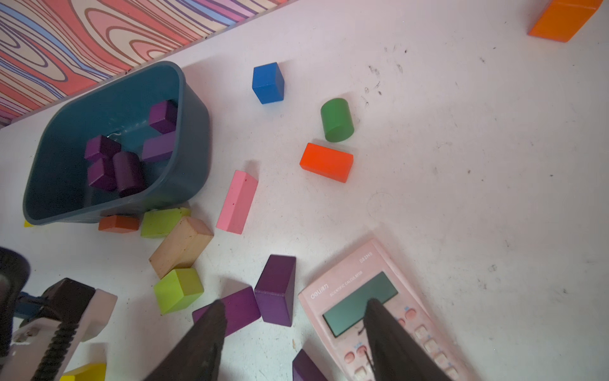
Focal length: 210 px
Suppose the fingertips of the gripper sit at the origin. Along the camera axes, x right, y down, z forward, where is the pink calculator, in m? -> 0.060, 0.016, 0.082
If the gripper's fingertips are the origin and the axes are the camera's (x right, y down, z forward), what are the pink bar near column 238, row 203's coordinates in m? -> -0.060, -0.038, 0.129
